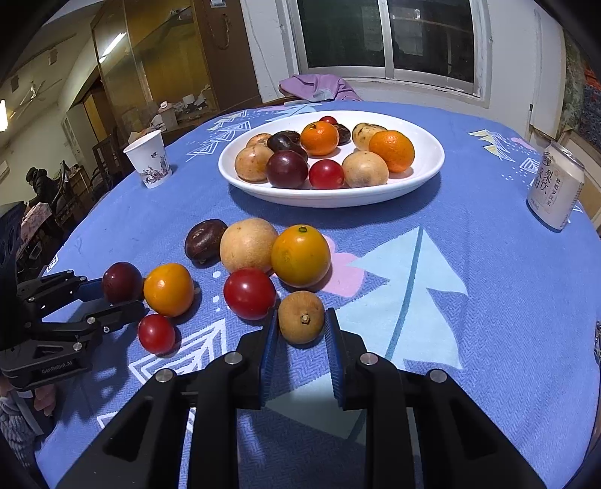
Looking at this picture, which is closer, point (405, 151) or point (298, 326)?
point (298, 326)

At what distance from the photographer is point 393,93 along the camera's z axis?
37.94 inches

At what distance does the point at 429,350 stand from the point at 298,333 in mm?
75

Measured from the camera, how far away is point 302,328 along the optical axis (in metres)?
0.113

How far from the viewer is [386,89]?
96.4cm

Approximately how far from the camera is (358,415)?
95 millimetres

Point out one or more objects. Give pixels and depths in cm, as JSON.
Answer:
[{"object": "plate", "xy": [420, 176], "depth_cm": 15.6}]

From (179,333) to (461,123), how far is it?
0.570 m

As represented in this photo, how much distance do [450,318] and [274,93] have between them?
1546 mm

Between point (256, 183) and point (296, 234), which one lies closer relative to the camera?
point (296, 234)

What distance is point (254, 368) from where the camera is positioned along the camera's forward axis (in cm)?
7.4

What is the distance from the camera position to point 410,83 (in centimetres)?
91.1

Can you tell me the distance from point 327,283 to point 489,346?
118 millimetres

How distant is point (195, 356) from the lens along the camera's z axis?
12.8 centimetres

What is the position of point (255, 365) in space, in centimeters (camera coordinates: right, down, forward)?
(-1.7, 3.8, 7.5)

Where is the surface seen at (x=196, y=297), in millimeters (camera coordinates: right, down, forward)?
(-79, 30, 159)

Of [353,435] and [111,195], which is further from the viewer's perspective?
[111,195]

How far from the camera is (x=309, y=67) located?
3.646ft
